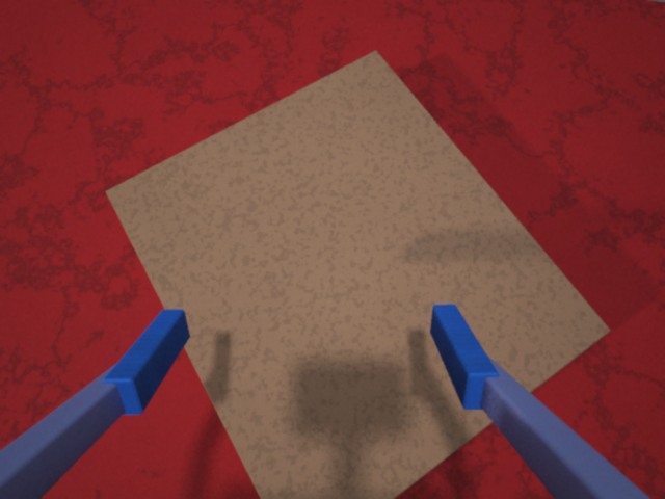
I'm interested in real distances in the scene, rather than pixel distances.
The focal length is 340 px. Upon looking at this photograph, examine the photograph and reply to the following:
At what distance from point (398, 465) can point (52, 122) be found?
0.349 m

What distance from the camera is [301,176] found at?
222mm

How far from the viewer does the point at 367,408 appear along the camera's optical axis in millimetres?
184

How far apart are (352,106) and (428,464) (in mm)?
222

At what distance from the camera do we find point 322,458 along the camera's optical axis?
17.7 centimetres

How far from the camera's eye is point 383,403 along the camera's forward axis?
18.5 cm

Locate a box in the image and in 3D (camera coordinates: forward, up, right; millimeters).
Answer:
(345,284), at (202, -21, 8)

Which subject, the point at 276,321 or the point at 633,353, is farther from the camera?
the point at 633,353

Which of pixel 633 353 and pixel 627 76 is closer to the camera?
pixel 633 353

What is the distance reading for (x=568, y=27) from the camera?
0.995 feet

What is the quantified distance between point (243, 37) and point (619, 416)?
0.399m

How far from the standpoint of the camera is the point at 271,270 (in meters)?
0.204

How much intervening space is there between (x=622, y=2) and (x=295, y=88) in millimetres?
312

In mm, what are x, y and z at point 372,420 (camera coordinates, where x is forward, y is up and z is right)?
(182, -92, 21)

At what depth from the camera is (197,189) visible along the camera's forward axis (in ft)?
0.716

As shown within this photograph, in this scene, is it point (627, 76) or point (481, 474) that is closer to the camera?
point (481, 474)

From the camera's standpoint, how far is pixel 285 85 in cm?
28.4

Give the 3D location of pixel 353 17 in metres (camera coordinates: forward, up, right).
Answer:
(0.304, 0.208, 0.019)
